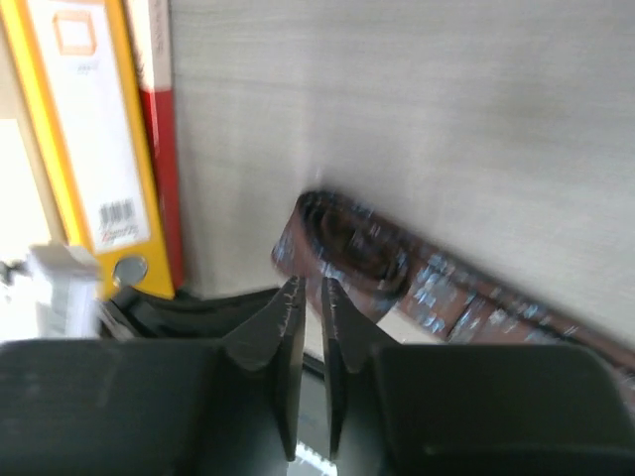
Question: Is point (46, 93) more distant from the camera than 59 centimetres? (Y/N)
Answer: N

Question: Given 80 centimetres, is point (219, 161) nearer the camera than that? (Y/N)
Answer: Y

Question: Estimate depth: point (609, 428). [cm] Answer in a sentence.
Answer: The camera sees point (609, 428) at a depth of 3.0 centimetres.

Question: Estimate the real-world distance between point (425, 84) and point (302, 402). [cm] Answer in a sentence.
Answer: A straight line from point (425, 84) to point (302, 402) would be 32.0 centimetres long.

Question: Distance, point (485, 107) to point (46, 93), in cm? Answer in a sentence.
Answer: distance from point (485, 107) to point (46, 93) is roughly 29.2 centimetres

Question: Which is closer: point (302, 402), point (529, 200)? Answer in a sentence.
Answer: From the camera's viewpoint, the closer of point (302, 402) and point (529, 200) is point (529, 200).

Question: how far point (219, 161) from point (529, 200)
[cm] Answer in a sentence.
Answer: A string stretched from point (219, 161) to point (529, 200) would measure 23.9 centimetres.

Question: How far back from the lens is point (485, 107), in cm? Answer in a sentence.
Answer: From the lens, point (485, 107) is about 20.8 centimetres away.

